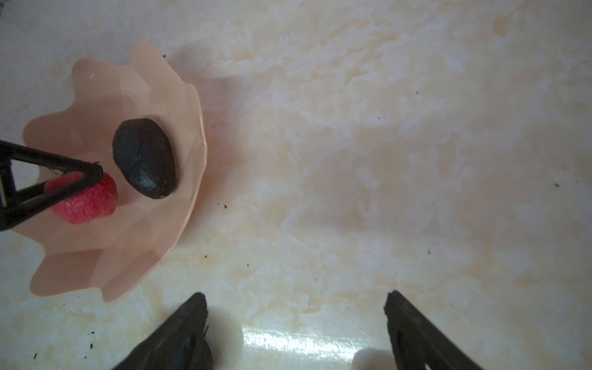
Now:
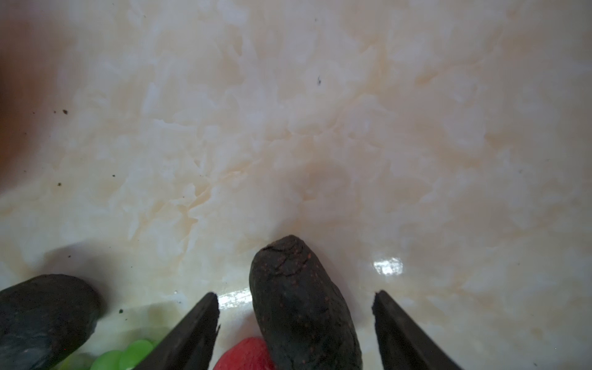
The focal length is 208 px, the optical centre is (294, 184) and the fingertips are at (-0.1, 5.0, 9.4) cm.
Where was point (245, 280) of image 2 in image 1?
out of view
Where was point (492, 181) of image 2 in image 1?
out of view
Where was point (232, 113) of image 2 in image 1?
[352, 251]
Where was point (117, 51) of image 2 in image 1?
[274, 177]
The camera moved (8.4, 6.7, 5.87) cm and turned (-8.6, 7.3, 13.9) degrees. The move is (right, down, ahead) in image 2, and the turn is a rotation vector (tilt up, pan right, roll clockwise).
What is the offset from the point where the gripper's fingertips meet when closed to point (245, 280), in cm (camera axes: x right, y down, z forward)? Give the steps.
Same point in image 1: out of view, so can't triangulate
Depth by eye ≈ 15.4 cm
Right of the camera ≈ -3.6 cm
Down from the camera ≈ 6.7 cm
Offset = (right, down, depth) - fingertips = (-3.6, 6.7, 15.4) - (-0.1, 5.0, 9.4) = (-3.5, 1.7, 6.0) cm
Between the fingers? no
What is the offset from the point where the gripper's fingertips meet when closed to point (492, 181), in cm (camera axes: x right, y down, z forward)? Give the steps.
Same point in image 1: out of view, so can't triangulate
Depth by eye ≈ 13.2 cm
Right of the camera = (x - centre x) × depth / focal length = (492 - 294) × 13.2 / 208 = 12.6 cm
Down from the camera = (y - centre y) × depth / focal length = (181 - 184) × 13.2 / 208 = -0.2 cm
Offset = (right, down, depth) - fingertips = (12.6, -0.2, 13.2) - (-0.1, 5.0, 9.4) = (12.7, -5.2, 3.8) cm
Between the fingers? no
